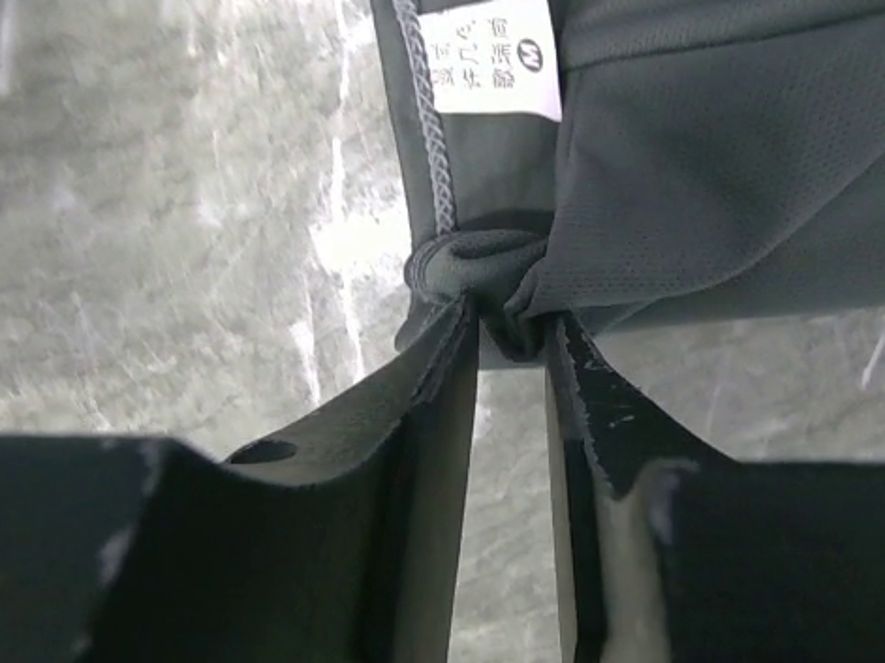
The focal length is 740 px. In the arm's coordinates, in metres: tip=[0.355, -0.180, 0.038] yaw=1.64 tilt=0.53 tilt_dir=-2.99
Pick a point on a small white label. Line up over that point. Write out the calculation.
Small white label: at (491, 49)
Spot straight below the gripper: (514, 304)
Error right in the image ≈ -0.005 m
Error up in the image ≈ 0.052 m
Image right, in the arm's axes = (cos(yaw), sin(yaw)) = (cos(1.64), sin(1.64)) = (-0.069, 0.998)
Image up, in the arm's axes = (-sin(yaw), cos(yaw)) = (-0.998, -0.069)
Move = error right * image right + error up * image up = -0.005 * (-0.069, 0.998) + 0.052 * (-0.998, -0.069) = (-0.052, -0.009) m
New position = tip + move = (0.355, -0.180) + (-0.052, -0.009) = (0.303, -0.189) m
Distance to move = sqrt((-0.052)^2 + (-0.009)^2) = 0.053 m
Lined up to begin with (within 0.02 m)? 0.053 >= 0.02, so no
